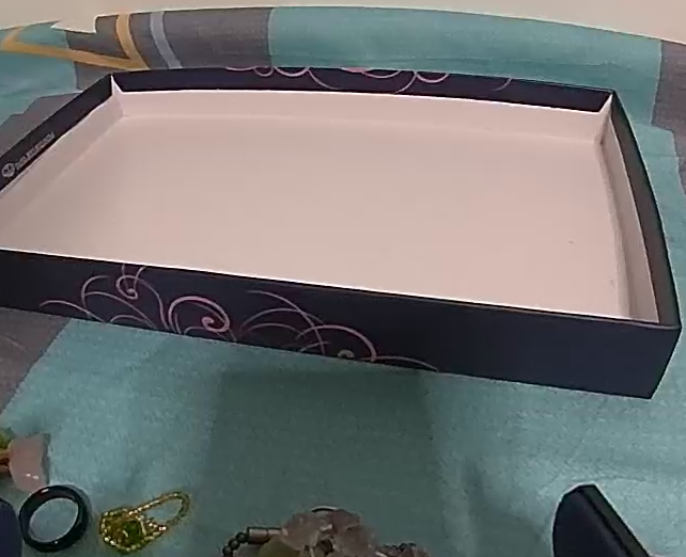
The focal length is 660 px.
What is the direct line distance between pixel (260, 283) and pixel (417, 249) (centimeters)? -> 8.2 cm
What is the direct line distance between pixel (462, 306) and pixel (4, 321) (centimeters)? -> 18.0 cm
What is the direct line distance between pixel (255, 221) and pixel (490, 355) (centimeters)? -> 12.8 cm
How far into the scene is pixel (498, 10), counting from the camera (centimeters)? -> 38.8 cm
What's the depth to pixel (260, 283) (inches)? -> 8.0 in
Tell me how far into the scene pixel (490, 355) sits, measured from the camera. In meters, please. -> 0.201 m
